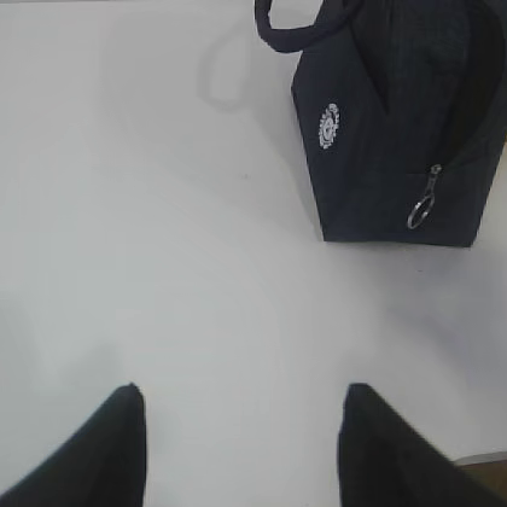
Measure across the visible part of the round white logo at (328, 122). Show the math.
True size ≈ 3.3 cm
Edges: (328, 105), (328, 146)
Size in the image = 146 - 105 = 41 px
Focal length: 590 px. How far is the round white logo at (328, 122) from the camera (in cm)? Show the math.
Depth = focal length * true size / size in the image = 590 * 3.3 / 41 = 47.5 cm
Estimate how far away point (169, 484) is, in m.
0.351
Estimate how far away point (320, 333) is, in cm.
42.0
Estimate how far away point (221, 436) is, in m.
0.371
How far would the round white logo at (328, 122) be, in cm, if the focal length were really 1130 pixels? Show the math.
Depth = focal length * true size / size in the image = 1130 * 3.3 / 41 = 91.0 cm
